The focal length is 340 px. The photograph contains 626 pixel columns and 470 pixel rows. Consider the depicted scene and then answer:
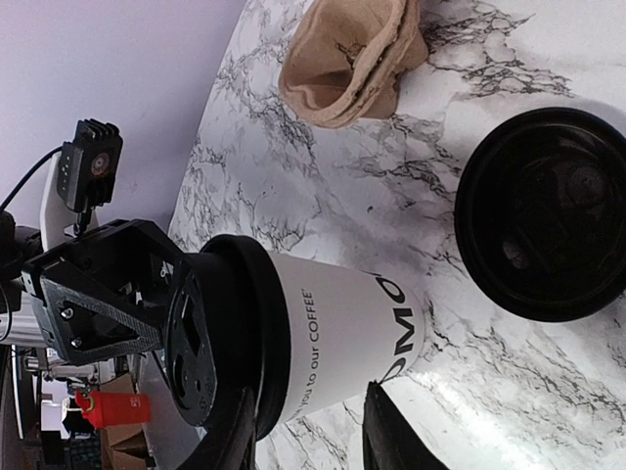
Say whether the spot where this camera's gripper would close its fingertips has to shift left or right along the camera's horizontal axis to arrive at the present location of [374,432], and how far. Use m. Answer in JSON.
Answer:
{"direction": "right", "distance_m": 0.018}

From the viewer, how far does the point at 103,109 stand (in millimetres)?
495

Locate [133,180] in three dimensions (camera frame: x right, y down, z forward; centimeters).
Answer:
(-32.4, -9.7, 57.8)

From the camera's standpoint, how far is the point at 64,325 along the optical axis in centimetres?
15.8

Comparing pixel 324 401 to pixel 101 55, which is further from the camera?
pixel 101 55

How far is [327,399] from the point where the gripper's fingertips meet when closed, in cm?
3.3

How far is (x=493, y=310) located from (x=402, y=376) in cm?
6.8

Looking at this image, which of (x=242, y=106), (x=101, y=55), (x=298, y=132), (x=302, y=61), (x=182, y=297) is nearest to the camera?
(x=182, y=297)

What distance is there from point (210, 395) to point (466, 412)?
0.129m

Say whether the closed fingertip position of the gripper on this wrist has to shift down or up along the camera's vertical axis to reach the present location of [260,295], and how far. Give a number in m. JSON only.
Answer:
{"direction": "up", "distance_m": 0.031}

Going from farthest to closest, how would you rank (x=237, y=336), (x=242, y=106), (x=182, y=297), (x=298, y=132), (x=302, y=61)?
(x=242, y=106), (x=298, y=132), (x=302, y=61), (x=182, y=297), (x=237, y=336)

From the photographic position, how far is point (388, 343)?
14.4 cm

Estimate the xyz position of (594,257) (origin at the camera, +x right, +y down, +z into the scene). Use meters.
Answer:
(0.121, 0.010, 0.105)

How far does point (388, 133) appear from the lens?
215 mm

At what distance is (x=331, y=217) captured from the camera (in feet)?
0.822

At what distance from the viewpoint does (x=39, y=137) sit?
0.451 meters

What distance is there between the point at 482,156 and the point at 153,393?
2.517 ft

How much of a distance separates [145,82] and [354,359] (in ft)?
1.915

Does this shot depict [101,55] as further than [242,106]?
Yes

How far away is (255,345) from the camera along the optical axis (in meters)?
0.104

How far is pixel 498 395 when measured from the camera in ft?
0.437

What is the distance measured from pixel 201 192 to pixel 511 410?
47.2cm

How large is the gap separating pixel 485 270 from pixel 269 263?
0.300ft

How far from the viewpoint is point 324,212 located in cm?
25.8

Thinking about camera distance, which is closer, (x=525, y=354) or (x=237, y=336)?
(x=237, y=336)

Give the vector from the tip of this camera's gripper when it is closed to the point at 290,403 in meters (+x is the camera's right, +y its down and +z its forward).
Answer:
(-0.006, 0.009, 0.015)

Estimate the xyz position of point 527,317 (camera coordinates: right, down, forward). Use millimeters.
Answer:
(89, 34, 112)
